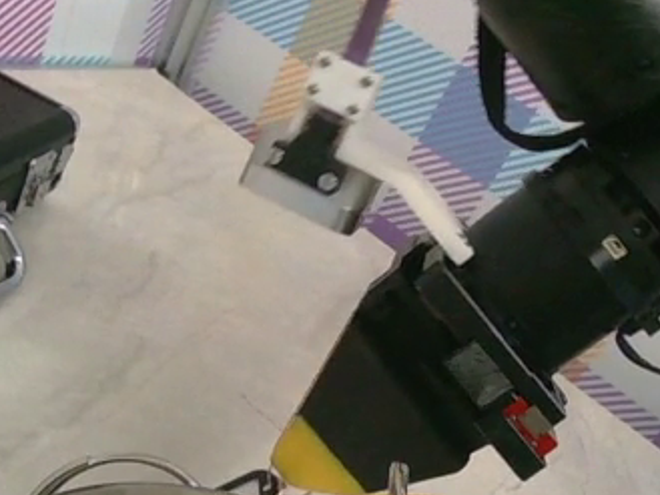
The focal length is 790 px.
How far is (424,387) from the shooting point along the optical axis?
248 millimetres

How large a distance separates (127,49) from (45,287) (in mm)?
450

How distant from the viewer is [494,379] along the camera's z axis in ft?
0.726

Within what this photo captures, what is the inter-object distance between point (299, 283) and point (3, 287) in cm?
22.4

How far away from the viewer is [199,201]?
643 millimetres

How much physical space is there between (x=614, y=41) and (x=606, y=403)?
59.9 centimetres

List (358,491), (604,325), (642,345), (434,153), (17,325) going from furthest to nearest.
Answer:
(434,153) → (642,345) → (17,325) → (358,491) → (604,325)

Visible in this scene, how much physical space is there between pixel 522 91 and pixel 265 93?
289 mm

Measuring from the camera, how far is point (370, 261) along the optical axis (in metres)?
0.688

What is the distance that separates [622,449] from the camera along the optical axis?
23.96 inches

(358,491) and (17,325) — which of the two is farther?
(17,325)

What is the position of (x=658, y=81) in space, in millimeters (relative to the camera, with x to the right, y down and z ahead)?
(91, -46, 210)

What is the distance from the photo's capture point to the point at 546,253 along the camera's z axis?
0.771ft

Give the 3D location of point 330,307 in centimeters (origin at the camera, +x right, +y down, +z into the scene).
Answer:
(0.1, 4.5, 59.6)

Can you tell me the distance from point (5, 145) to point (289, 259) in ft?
0.782

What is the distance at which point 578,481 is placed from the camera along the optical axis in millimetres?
546

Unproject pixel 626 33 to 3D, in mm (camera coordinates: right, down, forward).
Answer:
(80, -57, 205)

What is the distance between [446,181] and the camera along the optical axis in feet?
2.569

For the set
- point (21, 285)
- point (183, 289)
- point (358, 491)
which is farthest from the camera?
point (183, 289)

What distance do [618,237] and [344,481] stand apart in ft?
0.387

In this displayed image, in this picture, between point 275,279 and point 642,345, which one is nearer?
point 275,279

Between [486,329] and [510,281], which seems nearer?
[486,329]

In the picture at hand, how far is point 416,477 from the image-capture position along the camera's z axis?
252 mm
